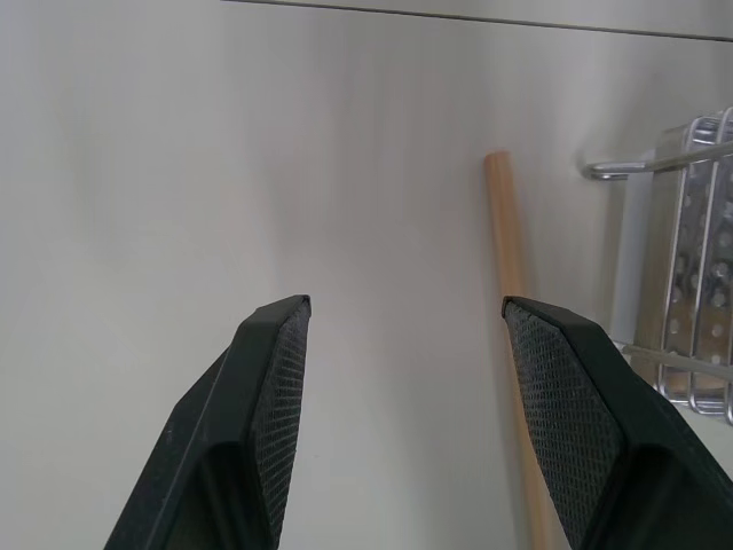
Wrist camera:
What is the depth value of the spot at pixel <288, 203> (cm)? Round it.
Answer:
~15 cm.
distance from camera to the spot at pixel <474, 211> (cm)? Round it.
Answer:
~15 cm.
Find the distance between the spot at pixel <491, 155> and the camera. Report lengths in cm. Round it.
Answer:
~15 cm.
